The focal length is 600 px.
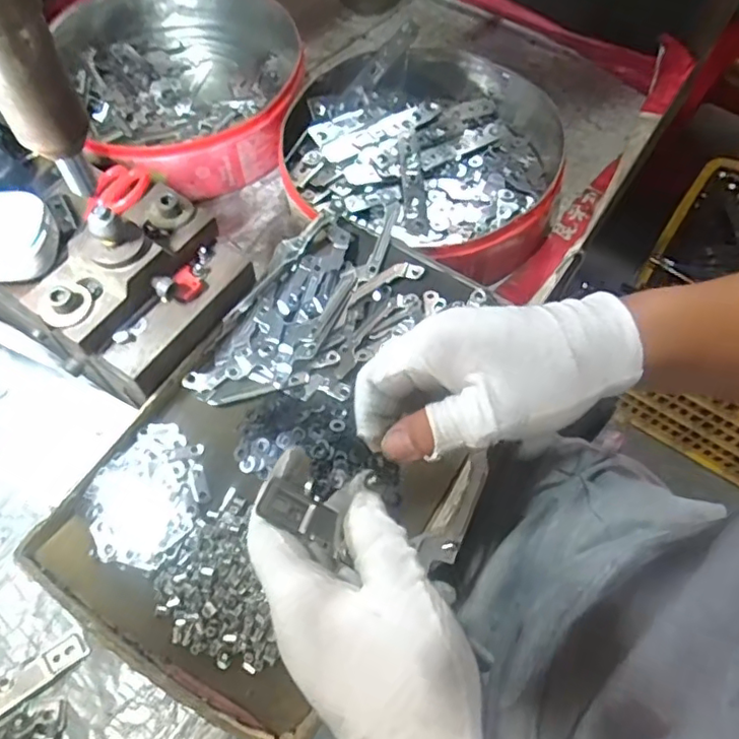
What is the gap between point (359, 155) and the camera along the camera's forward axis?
54.6 cm

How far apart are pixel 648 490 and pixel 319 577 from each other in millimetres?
374

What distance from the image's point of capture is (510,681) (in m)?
0.370

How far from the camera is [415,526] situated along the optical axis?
35.4cm

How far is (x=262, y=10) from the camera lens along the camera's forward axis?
2.008ft

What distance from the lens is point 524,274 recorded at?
52.7 cm

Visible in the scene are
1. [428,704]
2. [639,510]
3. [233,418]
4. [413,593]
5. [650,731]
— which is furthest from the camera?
[639,510]

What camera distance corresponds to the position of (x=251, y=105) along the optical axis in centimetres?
61.3

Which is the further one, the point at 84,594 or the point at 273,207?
the point at 273,207

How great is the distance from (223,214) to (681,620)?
468mm

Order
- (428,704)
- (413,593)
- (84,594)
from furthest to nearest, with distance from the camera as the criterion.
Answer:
(84,594), (413,593), (428,704)

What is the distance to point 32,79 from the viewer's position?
258 mm

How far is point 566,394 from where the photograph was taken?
26.5 centimetres

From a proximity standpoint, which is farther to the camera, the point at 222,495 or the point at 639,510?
the point at 639,510

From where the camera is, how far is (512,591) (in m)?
0.475

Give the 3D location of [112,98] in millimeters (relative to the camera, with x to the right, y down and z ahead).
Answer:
(-253, -265, 598)

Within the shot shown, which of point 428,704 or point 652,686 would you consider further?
point 652,686

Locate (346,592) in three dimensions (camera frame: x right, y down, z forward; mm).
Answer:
(-9, 92, 241)

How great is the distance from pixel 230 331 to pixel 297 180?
190 millimetres

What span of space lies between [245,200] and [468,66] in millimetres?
252

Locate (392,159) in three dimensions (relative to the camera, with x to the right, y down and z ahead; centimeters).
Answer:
(2.0, -18.7, 54.5)

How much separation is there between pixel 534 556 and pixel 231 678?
0.274 m

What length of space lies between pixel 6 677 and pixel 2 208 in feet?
0.944
